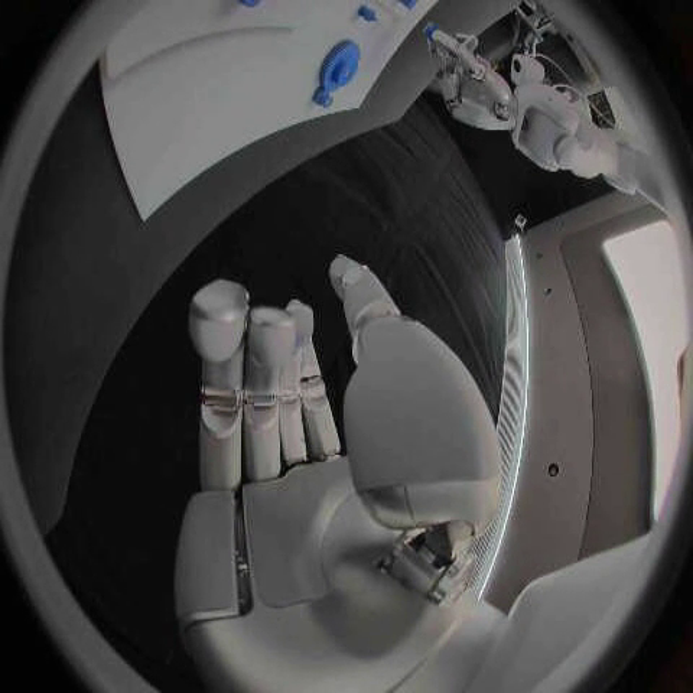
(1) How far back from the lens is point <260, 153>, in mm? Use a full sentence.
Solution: Relative to the camera, point <260, 153> sits at a depth of 193 millimeters.
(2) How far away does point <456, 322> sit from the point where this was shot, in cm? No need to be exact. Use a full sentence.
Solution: The estimated depth of point <456, 322> from the camera is 111 centimeters.
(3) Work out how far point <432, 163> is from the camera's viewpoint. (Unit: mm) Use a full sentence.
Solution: Point <432, 163> appears at a camera distance of 1214 millimeters.
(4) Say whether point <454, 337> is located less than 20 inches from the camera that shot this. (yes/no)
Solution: No.
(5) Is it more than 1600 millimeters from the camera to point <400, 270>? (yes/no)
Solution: No.
